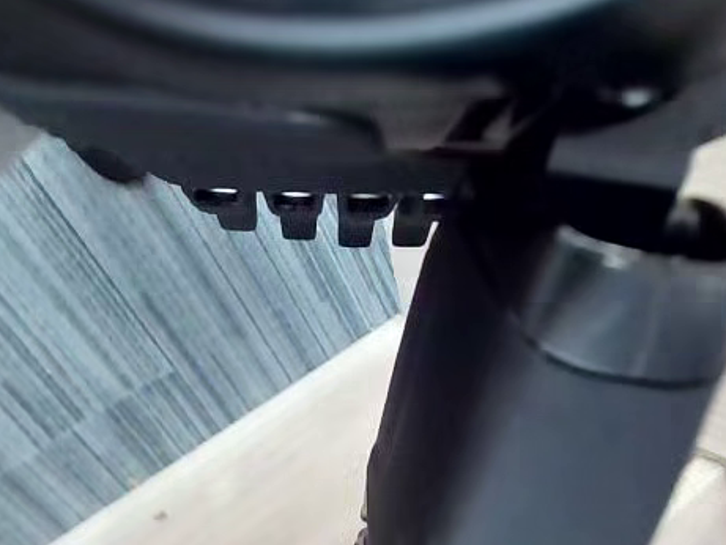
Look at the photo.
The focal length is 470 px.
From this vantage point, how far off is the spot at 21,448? Roughly 0.513 m.
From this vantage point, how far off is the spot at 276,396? Roughly 0.619 m.
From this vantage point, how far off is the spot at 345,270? Roughly 0.653 m.
